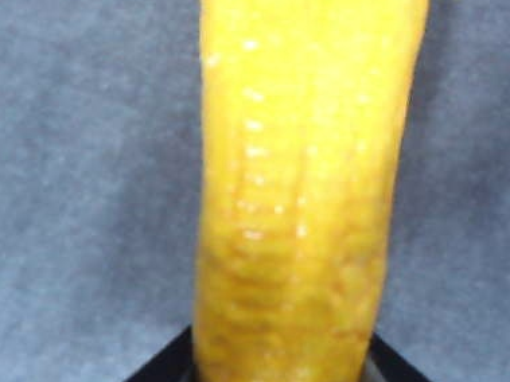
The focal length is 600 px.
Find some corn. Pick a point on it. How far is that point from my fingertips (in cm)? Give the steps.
Where the fingertips would meet: at (290, 368), depth ~ 12.3 cm
Corn: at (302, 172), depth ~ 9.7 cm
Forward = object depth - fingertip depth = 9.7 - 12.3 = -2.6 cm
Right of the fingertips ~ 0.2 cm
Down from the fingertips ~ -3.8 cm
Straight-line distance = sqrt(forward**2 + right**2 + down**2) = sqrt((-2.6)**2 + 0.2**2 + (-3.8)**2) = 4.6 cm
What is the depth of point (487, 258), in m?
0.138
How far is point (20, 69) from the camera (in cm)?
13.7
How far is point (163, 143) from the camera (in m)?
0.137
